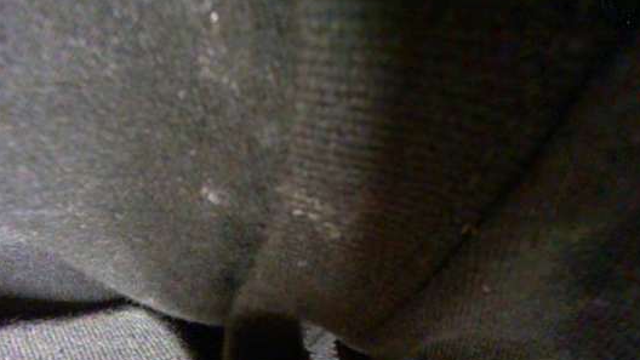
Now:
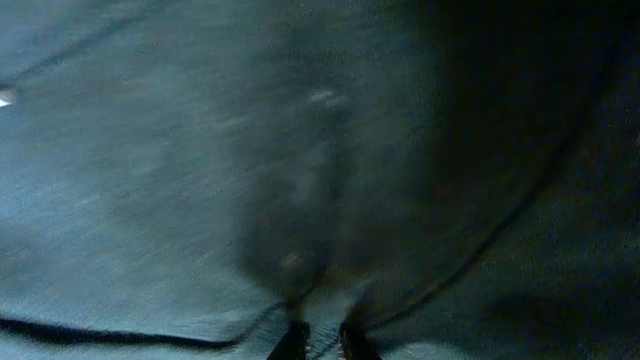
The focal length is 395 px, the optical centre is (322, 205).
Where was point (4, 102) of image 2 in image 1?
out of view
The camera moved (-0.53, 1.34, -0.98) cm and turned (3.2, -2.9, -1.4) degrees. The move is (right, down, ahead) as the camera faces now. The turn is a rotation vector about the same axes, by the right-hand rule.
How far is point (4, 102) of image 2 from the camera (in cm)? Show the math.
Match in image 1: out of view, so can't triangulate
Depth: about 8.3 cm
